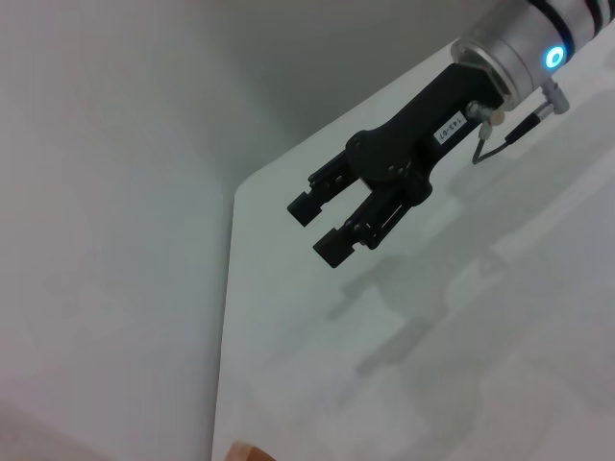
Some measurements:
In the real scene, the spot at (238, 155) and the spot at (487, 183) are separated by 41.9 centimetres, point to point.
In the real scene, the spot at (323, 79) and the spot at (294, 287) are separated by 62.3 centimetres, point to point.
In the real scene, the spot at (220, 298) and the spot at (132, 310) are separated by 12.7 centimetres, point to point.
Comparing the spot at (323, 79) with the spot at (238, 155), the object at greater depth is the spot at (323, 79).
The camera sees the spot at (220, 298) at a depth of 59.9 centimetres.
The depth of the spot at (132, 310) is 48.5 centimetres.
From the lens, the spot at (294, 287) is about 51.7 centimetres away.
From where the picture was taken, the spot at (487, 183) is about 45.7 centimetres away.
